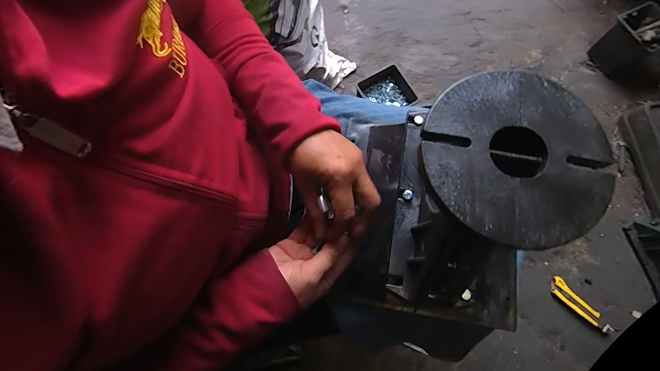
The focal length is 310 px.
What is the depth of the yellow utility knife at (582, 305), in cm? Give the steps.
Edges: (551, 281), (609, 334)
True size parallel to the image plane ≈ 19.2 cm
Apparent size = √((609 - 551)² + (334 - 281)²) = 79 px
Distance from the camera = focal length · true size / apparent size = 310 · 19.2 / 79 = 75.3 cm
